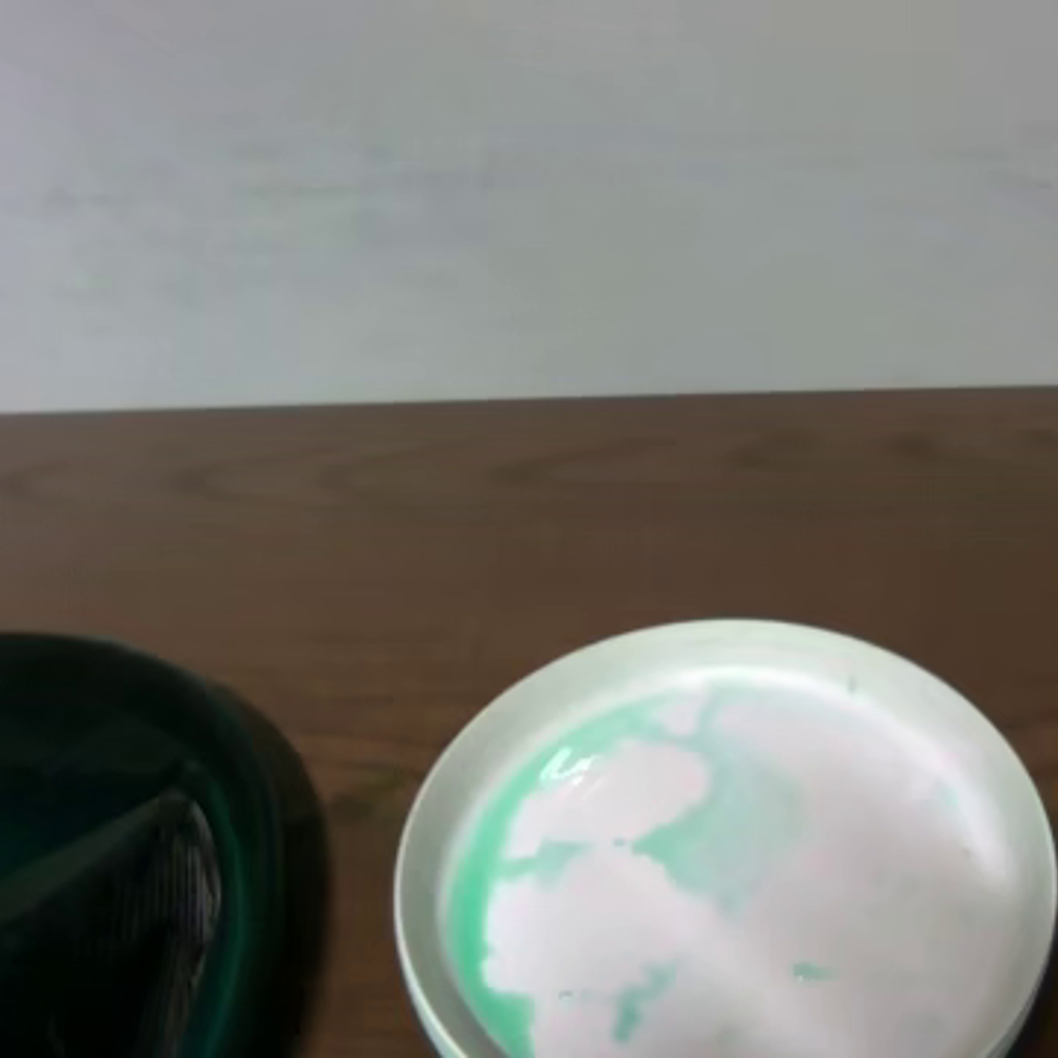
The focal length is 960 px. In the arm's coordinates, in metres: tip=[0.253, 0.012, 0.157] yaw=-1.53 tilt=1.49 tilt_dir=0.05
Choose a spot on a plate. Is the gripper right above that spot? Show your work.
Plate: pixel (736, 739)
Spot straight below the gripper: below the picture
Offset right in the picture ≈ 0.011 m
Offset up in the picture ≈ 0.186 m
Picture right, in the arm's axes = (cos(yaw), sin(yaw)) = (cos(-1.53), sin(-1.53)) = (0.041, -0.999)
Picture up, in the arm's axes = (-sin(yaw), cos(yaw)) = (0.999, 0.041)
Move = offset right * picture right + offset up * picture up = 0.011 * (0.041, -0.999) + 0.186 * (0.999, 0.041) = (0.186, -0.003) m
Target = tip + move = (0.253, 0.012) + (0.186, -0.003) = (0.439, 0.009) m
Distance to move = sqrt(0.186^2 + (-0.003)^2) = 0.186 m
Lined up (within 0.02 m)? 0.186 >= 0.02, so no
